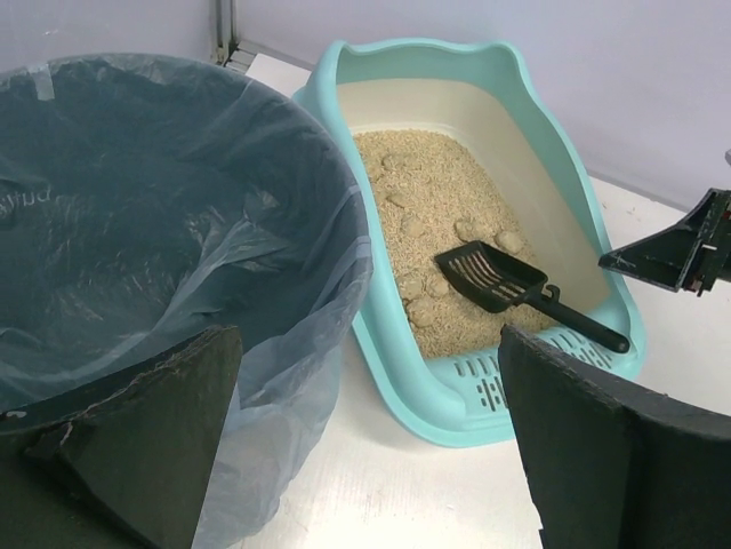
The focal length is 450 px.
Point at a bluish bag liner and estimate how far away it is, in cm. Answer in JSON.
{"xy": [176, 200], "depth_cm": 35.9}
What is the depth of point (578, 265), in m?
0.537
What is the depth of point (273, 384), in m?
0.200
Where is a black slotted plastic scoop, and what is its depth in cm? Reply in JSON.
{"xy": [496, 280], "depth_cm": 56.0}
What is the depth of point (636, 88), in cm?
63.2
